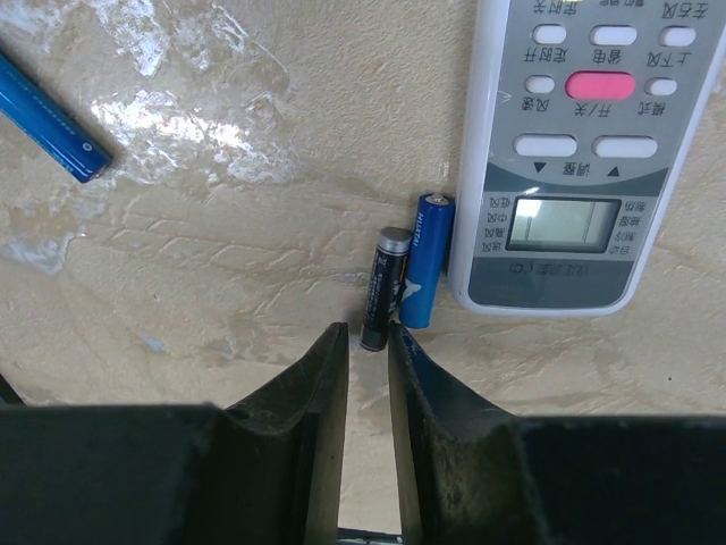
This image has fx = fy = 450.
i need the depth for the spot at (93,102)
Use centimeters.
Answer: Close to 11.8 centimeters.
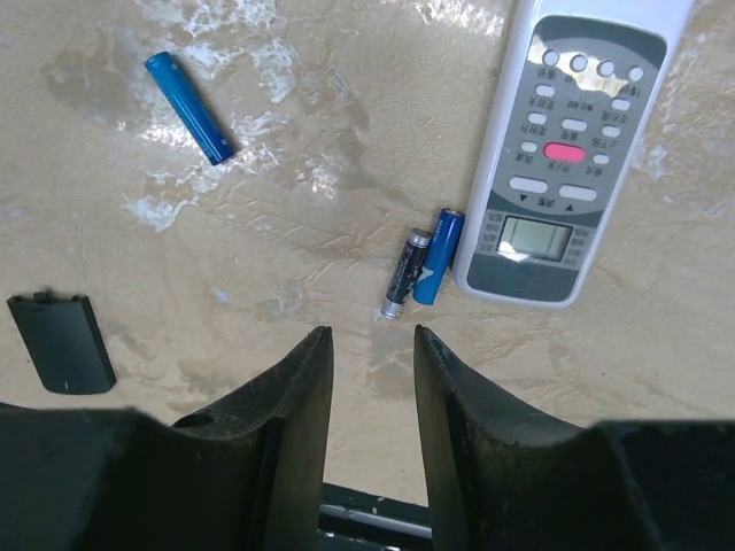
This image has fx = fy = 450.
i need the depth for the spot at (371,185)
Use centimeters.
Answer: Close to 18.8 centimeters.
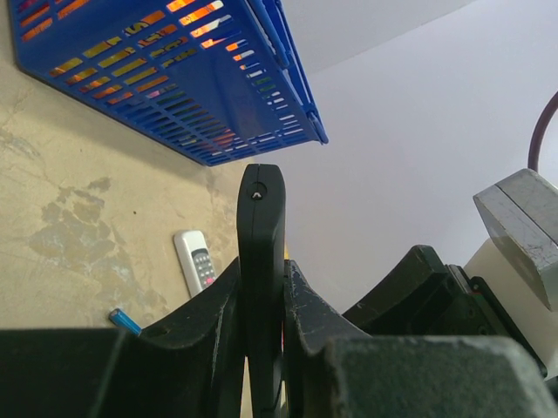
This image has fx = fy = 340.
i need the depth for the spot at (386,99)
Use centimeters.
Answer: Close to 85.5 centimeters.
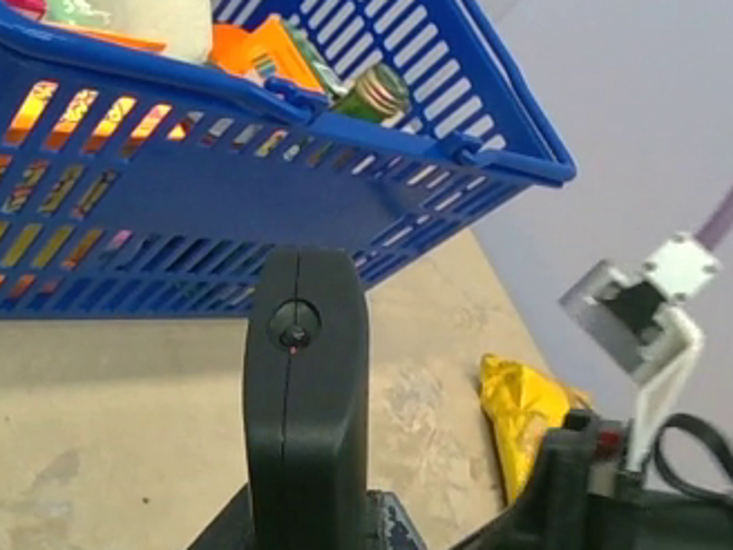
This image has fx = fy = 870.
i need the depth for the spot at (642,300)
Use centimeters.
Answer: Close to 28.9 centimeters.
